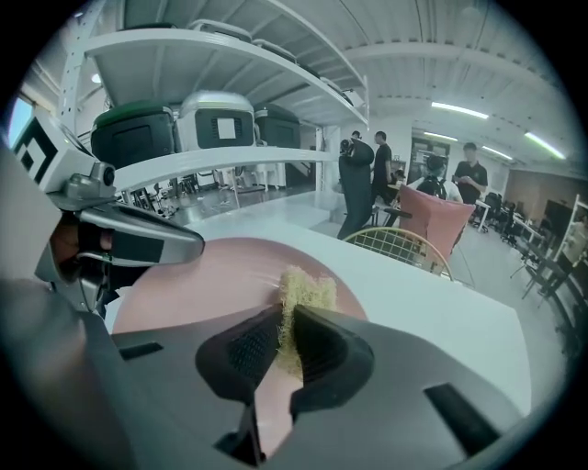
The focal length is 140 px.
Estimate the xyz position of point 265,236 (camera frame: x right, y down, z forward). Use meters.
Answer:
(-0.074, -0.004, 0.435)

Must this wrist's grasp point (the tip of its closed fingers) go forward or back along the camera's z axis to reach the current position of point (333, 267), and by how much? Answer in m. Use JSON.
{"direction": "forward", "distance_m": 0.189}

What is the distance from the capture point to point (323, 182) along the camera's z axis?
5.790 feet

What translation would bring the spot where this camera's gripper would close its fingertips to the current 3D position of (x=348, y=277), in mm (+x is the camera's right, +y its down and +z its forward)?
(128, 29, 160)

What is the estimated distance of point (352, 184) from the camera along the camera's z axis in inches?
33.17

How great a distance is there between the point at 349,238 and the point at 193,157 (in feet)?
2.032

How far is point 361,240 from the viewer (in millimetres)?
570

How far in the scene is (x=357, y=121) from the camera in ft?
3.472

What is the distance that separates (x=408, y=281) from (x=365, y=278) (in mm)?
98

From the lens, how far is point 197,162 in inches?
12.67

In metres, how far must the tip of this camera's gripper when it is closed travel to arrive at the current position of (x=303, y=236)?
0.324

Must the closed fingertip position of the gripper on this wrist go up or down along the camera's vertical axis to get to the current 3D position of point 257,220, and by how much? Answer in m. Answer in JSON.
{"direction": "up", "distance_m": 0.167}

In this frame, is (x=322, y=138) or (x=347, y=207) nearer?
(x=347, y=207)

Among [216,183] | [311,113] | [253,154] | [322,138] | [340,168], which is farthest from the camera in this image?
[216,183]

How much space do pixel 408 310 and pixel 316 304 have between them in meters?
0.203

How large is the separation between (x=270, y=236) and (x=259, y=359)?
0.369 meters

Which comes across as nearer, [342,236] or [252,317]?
[252,317]

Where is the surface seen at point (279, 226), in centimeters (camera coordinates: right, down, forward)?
(-3.5, -4.1, 49.7)

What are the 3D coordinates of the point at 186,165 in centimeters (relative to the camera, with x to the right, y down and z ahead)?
(-27.9, -19.7, 30.4)

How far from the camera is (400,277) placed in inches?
9.70

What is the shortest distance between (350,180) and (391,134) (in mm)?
4502

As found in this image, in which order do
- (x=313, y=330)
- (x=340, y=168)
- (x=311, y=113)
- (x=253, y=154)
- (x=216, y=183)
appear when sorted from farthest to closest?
(x=216, y=183) > (x=311, y=113) > (x=340, y=168) > (x=253, y=154) > (x=313, y=330)

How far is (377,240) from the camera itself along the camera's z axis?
54.5 cm

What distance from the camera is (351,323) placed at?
74 millimetres

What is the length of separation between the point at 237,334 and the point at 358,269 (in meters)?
0.285

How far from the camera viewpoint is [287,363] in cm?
9.8

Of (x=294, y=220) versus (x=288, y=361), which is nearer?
(x=288, y=361)
